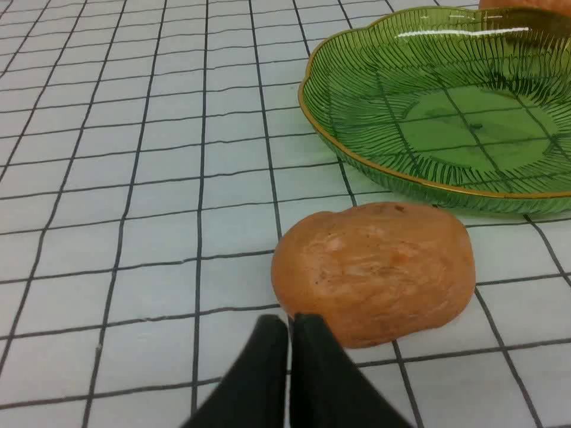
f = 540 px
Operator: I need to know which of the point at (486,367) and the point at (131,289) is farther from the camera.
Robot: The point at (131,289) is farther.
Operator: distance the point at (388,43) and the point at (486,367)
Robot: About 28.2 cm apart.
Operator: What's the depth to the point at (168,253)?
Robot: It's about 31.3 cm away.
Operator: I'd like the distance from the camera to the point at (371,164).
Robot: Estimated at 31.3 cm.
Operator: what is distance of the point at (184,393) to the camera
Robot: Roughly 24.6 cm.
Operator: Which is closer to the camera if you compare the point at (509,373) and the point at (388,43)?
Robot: The point at (509,373), I think.
